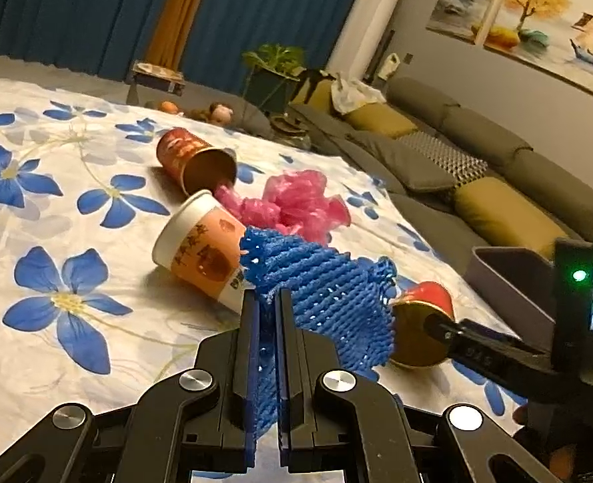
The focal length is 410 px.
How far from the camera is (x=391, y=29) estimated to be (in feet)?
10.785

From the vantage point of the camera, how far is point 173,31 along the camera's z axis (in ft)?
9.042

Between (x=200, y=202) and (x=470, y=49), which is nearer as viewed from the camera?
(x=200, y=202)

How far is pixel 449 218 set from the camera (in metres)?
1.874

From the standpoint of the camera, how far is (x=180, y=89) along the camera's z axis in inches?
65.24

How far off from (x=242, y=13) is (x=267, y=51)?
1802 millimetres

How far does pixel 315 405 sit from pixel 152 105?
1.323 m

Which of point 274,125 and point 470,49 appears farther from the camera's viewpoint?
point 470,49

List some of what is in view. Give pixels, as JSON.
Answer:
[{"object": "blue foam mesh sleeve", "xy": [326, 295]}]

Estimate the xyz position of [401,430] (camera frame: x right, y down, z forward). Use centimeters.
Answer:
(1.9, 3.5, 6.7)

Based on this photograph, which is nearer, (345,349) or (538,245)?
(345,349)

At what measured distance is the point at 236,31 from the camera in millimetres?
2964

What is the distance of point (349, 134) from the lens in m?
2.354

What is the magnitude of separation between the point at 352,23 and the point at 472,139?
5.273 feet

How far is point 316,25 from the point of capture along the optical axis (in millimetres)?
3174

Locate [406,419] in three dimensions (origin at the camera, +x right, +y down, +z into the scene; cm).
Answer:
(2.2, 3.5, 7.3)

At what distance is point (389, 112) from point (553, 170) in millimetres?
1217

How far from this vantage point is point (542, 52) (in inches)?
79.92
